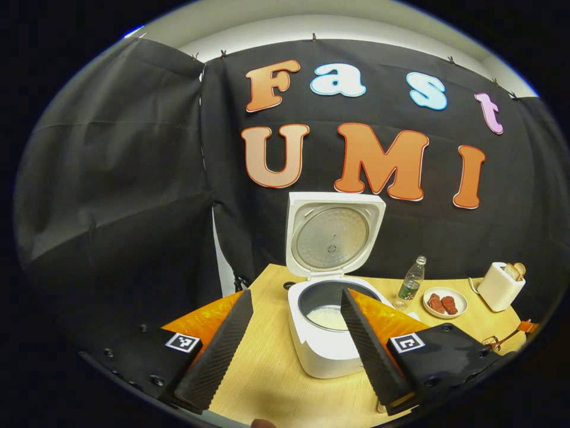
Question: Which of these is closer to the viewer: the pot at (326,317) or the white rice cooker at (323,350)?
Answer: white rice cooker

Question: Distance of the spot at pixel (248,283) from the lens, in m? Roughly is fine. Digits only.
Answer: 1.10

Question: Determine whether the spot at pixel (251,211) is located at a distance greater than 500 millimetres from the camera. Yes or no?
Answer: yes

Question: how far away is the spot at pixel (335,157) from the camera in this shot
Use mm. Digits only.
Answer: 665

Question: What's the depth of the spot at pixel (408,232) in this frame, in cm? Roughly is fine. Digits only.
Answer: 63

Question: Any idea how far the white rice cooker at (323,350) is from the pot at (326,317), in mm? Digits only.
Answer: 224

